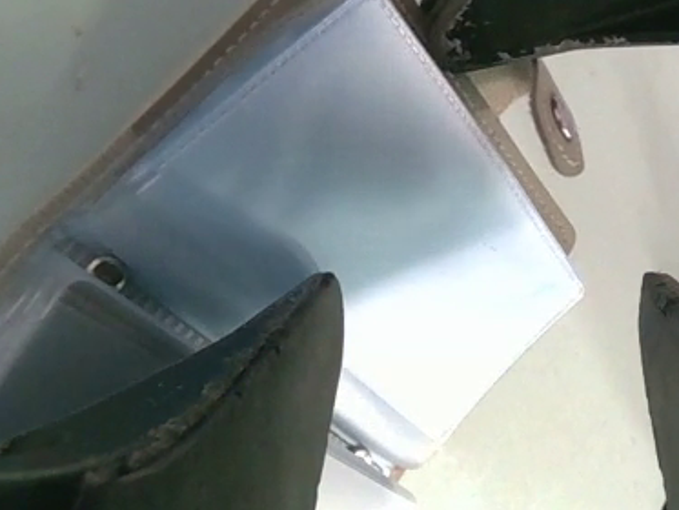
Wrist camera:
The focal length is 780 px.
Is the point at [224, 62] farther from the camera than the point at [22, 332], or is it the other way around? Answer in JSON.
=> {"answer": "point at [224, 62]"}
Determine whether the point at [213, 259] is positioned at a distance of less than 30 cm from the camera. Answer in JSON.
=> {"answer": true}
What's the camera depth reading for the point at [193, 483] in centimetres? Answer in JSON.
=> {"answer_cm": 8.2}
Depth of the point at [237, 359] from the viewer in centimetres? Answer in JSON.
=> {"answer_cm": 10.5}
